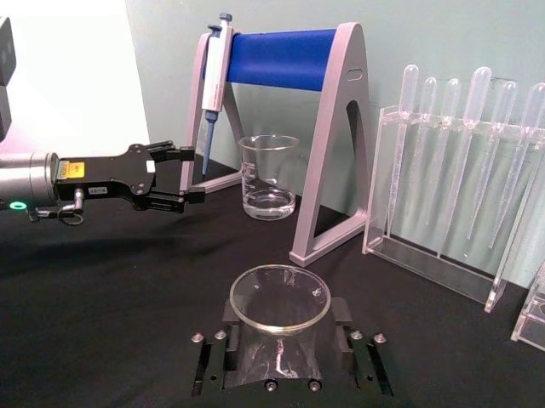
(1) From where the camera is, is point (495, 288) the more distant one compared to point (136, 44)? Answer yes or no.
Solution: no
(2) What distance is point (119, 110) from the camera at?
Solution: 0.988 m
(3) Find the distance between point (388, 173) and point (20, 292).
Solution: 0.454 m
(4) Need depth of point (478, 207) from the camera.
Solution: 0.382 m
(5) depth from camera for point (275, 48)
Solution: 0.430 m
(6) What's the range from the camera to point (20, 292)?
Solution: 0.377 m
